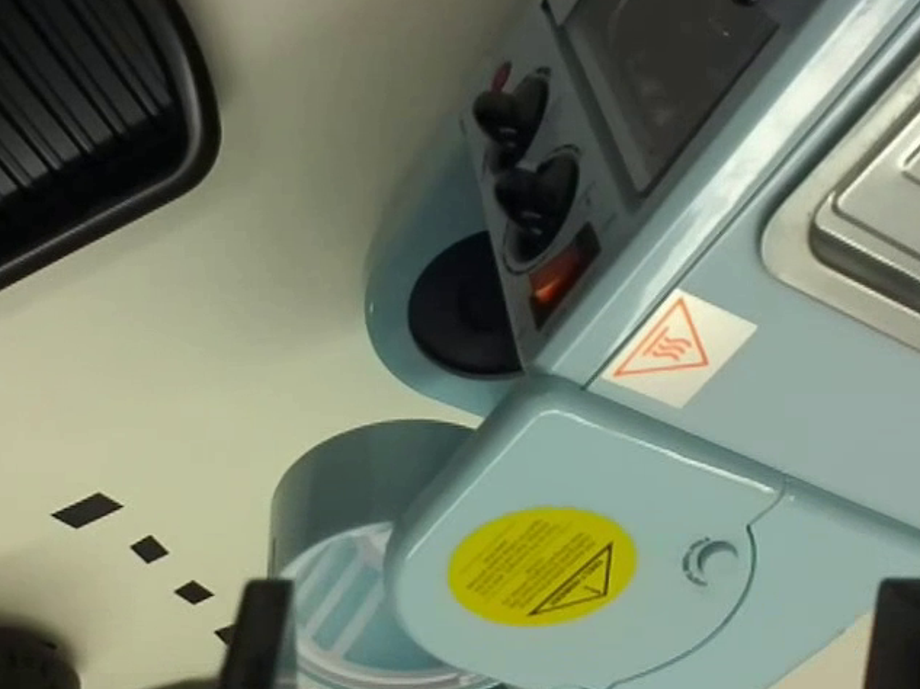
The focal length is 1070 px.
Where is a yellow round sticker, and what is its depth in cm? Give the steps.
Pixel: (544, 567)
Opposite edges: (449, 566), (634, 566)
Size in pixels = 634 - 449 = 185 px
Actual size ≈ 6.3 cm
Distance = focal length * actual size / size in pixels = 1070 * 6.3 / 185 = 36.4 cm
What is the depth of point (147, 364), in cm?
55.6
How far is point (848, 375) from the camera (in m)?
0.319
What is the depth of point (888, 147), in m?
0.271
